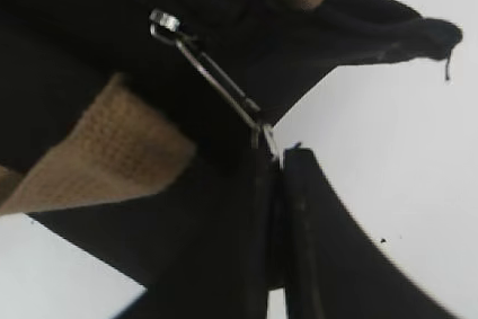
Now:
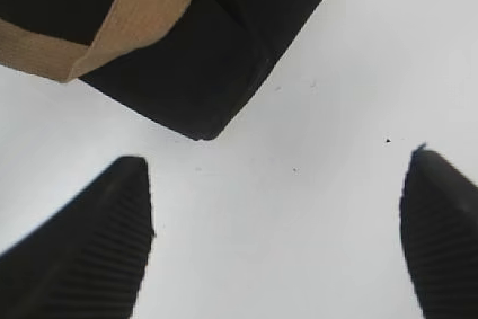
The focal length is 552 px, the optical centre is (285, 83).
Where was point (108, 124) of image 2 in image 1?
[5, 221]
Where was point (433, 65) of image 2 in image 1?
[439, 139]
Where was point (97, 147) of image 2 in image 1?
out of view
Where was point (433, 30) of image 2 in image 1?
[441, 95]
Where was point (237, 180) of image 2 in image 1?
hidden
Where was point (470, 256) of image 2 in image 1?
on the gripper
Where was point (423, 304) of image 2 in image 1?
on the gripper
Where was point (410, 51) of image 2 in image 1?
[412, 121]
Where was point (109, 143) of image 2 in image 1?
[6, 247]
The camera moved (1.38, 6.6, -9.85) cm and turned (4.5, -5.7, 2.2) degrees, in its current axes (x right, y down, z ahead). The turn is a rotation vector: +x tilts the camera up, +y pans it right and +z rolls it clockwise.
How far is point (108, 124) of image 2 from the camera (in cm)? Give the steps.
Same point in image 1: (5, 221)
Lens distortion: small
Corrected for the turn = (5, 221) rotated by (-4.5, 5.7, -2.2) degrees = (72, 270)
Disparity in y = 270 - 124 = 146 px
Pixels from centre = 270 - 83 = 187 px
Depth = (focal length · move down - pixels from centre · move ahead) / disparity = (552 · 6.6 - 187 · (-9.85)) / 146 = (3643.2 - (-1841.95)) / 146 = 5485.15 / 146 = 37.6 cm
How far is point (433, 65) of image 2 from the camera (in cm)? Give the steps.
Same point in image 1: (439, 139)
Lens distortion: small
Corrected for the turn = (439, 139) rotated by (-4.5, 5.7, -2.2) degrees = (505, 179)
Disparity in y = 179 - 65 = 114 px
Pixels from centre = 179 - 83 = 96 px
Depth = (focal length · move down - pixels from centre · move ahead) / disparity = (552 · 6.6 - 96 · (-9.85)) / 114 = (3643.2 - (-945.6)) / 114 = 4588.8 / 114 = 40.3 cm
